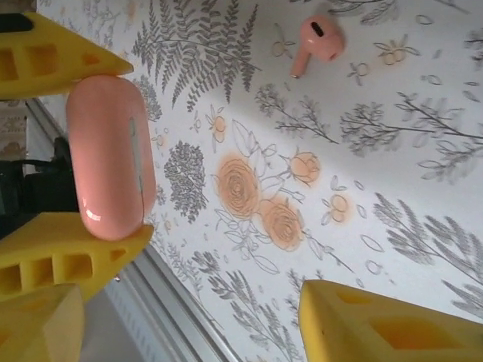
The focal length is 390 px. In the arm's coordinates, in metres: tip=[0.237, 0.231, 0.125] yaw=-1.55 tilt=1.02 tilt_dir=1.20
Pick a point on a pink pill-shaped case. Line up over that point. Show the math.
Pink pill-shaped case: pixel (107, 118)
Spot straight below the gripper: (425, 218)
Gap right in the image ≈ -0.048 m
Gap up in the image ≈ 0.042 m
Image right, in the arm's axes = (cos(yaw), sin(yaw)) = (cos(-1.55), sin(-1.55)) = (0.021, -1.000)
Image up, in the arm's axes = (-sin(yaw), cos(yaw)) = (1.000, 0.021)
Move = gap right × image right + gap up × image up = -0.048 × (0.021, -1.000) + 0.042 × (1.000, 0.021) = (0.041, 0.049) m
Goal = tip + move = (0.237, 0.231) + (0.041, 0.049) = (0.278, 0.280) m
Length of the move = √(0.041² + 0.049²) = 0.064 m
Lined up before moving (within 0.02 m)? 0.064 ≥ 0.02, so no
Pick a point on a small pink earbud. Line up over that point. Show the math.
Small pink earbud: pixel (320, 36)
Spot straight below the gripper: (425, 218)
Gap right in the image ≈ -0.042 m
Gap up in the image ≈ 0.077 m
Image right, in the arm's axes = (cos(yaw), sin(yaw)) = (cos(-1.55), sin(-1.55)) = (0.021, -1.000)
Image up, in the arm's axes = (-sin(yaw), cos(yaw)) = (1.000, 0.021)
Move = gap right × image right + gap up × image up = -0.042 × (0.021, -1.000) + 0.077 × (1.000, 0.021) = (0.076, 0.044) m
Goal = tip + move = (0.237, 0.231) + (0.076, 0.044) = (0.313, 0.275) m
Length of the move = √(0.076² + 0.044²) = 0.088 m
Lined up before moving (within 0.02 m)? 0.088 ≥ 0.02, so no
